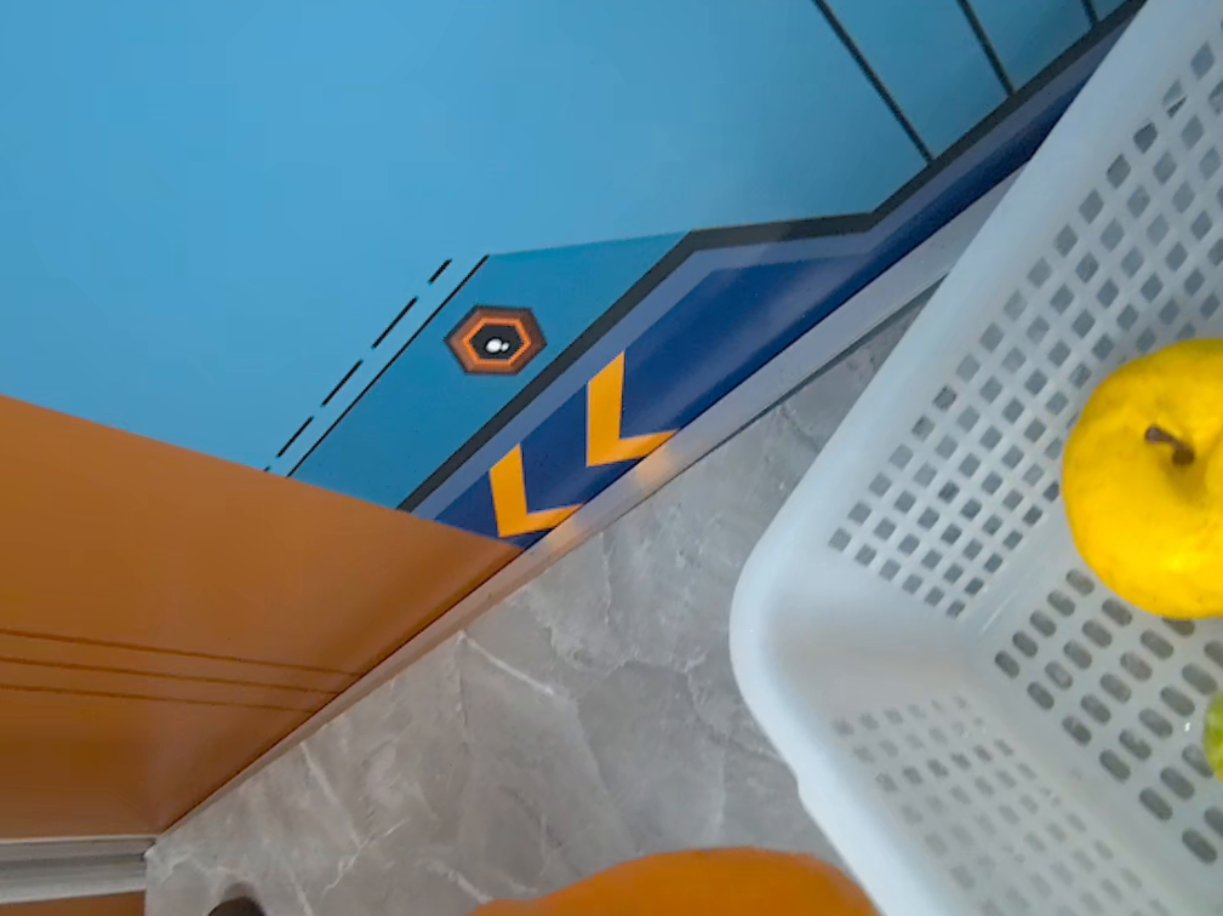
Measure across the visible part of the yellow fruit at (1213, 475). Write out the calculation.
Physical size: about 7.1 cm
Edge pixels: (1213, 339), (1213, 618)
Apparent size = 618 - 339 = 279 px
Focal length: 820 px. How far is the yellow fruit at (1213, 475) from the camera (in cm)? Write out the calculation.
Distance = focal length * physical size / apparent size = 820 * 7.1 / 279 = 20.9 cm
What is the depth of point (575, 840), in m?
0.439
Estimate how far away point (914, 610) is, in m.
0.293
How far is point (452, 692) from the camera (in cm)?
53.2
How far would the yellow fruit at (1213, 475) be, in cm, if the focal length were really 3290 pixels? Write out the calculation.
Distance = focal length * physical size / apparent size = 3290 * 7.1 / 279 = 83.7 cm
